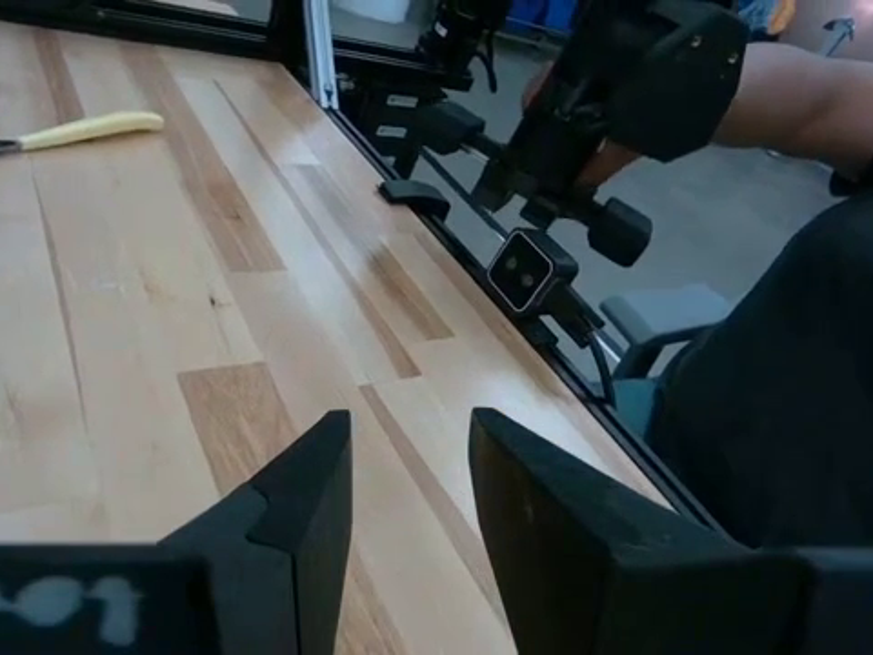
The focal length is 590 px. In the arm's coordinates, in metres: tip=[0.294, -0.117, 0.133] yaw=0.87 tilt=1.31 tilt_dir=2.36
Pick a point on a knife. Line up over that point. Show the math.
Knife: pixel (124, 120)
Going straight down, the gripper lands: below the picture
Error right in the picture ≈ -0.166 m
Error up in the picture ≈ 0.364 m
Picture right, in the arm's axes = (cos(yaw), sin(yaw)) = (cos(0.87), sin(0.87)) = (0.645, 0.764)
Picture up, in the arm's axes = (-sin(yaw), cos(yaw)) = (-0.764, 0.645)
Move = error right * picture right + error up * picture up = -0.166 * (0.645, 0.764) + 0.364 * (-0.764, 0.645) = (-0.385, 0.108) m
Goal = tip + move = (0.294, -0.117) + (-0.385, 0.108) = (-0.091, -0.009) m
Length of the move = sqrt((-0.385)^2 + 0.108^2) = 0.400 m
Lined up already (within 0.02 m)? 0.400 >= 0.02, so no
